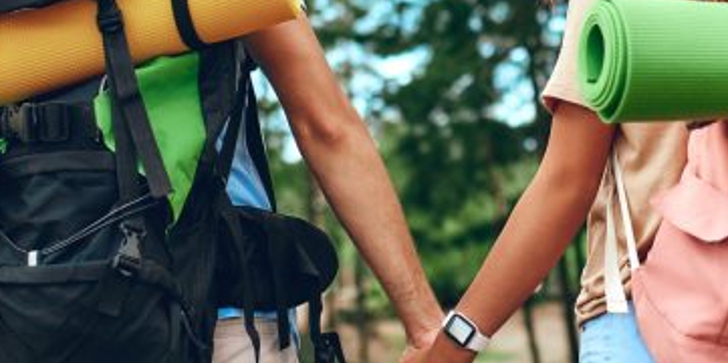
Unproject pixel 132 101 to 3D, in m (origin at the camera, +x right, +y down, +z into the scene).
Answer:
(-0.38, -0.13, 2.29)

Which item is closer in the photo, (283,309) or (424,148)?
(283,309)

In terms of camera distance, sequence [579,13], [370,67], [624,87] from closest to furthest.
[624,87] < [579,13] < [370,67]

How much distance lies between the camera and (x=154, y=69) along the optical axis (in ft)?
7.67

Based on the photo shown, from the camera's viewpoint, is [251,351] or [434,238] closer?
[251,351]

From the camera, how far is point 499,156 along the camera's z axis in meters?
19.0

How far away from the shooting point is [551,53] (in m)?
18.0

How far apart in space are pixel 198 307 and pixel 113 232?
0.20 metres

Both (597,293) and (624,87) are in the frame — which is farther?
(597,293)

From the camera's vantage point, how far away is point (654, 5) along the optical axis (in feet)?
6.77

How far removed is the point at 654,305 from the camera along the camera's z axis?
91.7 inches

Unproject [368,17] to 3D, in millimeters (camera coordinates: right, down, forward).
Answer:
(56, -2236, 19057)

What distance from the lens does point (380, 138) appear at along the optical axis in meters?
22.8

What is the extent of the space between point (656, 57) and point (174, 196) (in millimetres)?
800

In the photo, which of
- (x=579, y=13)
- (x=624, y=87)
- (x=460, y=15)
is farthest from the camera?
(x=460, y=15)

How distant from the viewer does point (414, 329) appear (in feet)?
9.37

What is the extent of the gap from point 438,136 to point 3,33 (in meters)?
16.6

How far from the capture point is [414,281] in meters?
2.78

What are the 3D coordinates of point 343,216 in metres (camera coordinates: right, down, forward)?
(-0.04, 0.07, 2.71)

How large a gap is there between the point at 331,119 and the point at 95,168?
55 centimetres

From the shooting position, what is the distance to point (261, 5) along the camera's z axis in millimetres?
2321

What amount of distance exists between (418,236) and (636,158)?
1938 cm

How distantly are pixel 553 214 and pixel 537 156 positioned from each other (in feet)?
52.9
